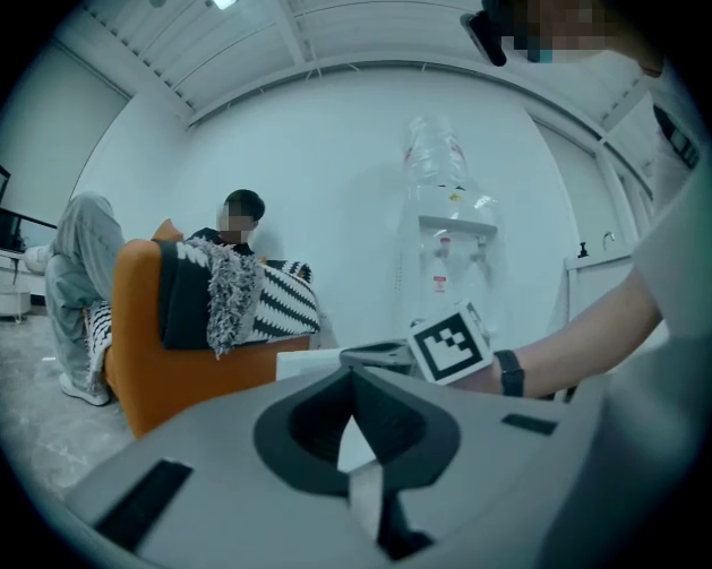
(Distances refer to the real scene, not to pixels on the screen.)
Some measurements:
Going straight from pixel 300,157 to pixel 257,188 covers 0.339 m.
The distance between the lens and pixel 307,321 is 0.547 m.
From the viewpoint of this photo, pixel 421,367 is 0.157 m away.
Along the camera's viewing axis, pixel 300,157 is 0.908 m out.
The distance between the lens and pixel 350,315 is 0.757 m.
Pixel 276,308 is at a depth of 0.405 m.
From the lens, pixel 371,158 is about 0.837 m away.
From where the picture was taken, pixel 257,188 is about 0.925 m away.
